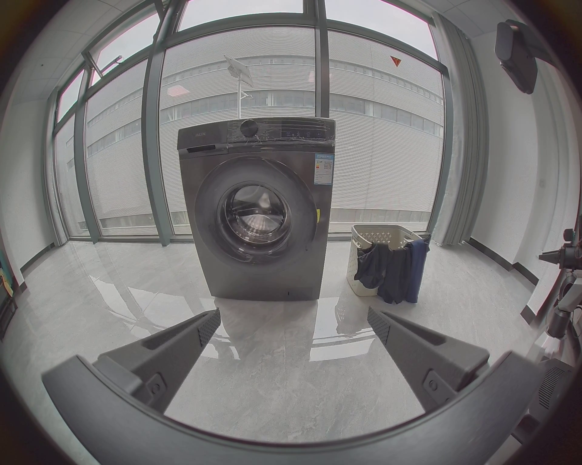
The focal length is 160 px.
In terms of distance to the camera, between the machine at 261,212 and the spot at 432,189 the larger belongs to the spot at 432,189.
The spot at 309,108 and the spot at 144,217 sit about 1908 mm from each other.
As the crow flies, the machine at 261,212 to the spot at 379,294 is 744 mm.
Of the two, the spot at 244,202 and the spot at 379,294, the farther is the spot at 379,294.
The camera sees the spot at 342,219 at a depth of 1457 mm.
Comparing the spot at 144,217 with the spot at 309,108, the object at greater depth is the spot at 144,217.
The distance from the camera to the spot at 389,145 is 1188 mm.
The distance separating the spot at 389,145 and the spot at 432,189 is roughly 784 mm.
